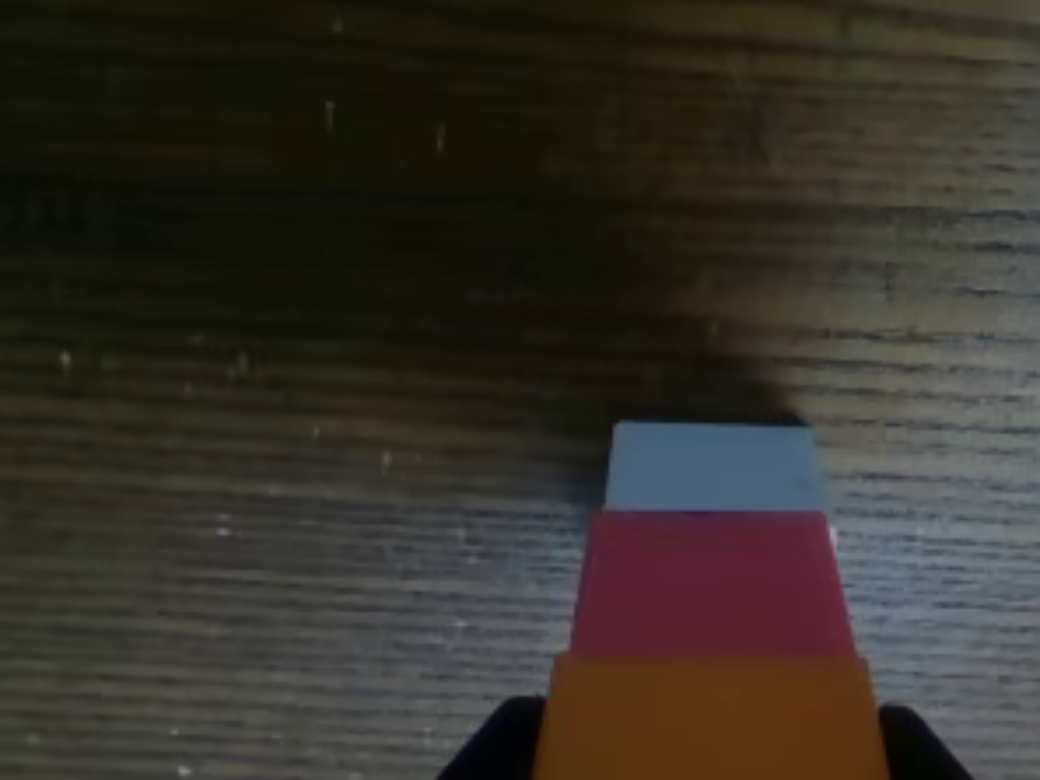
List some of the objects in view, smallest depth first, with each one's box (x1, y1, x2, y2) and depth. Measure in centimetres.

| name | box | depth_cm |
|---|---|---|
| red block | [571, 511, 854, 658] | 10.3 |
| light blue block | [606, 423, 830, 511] | 13.5 |

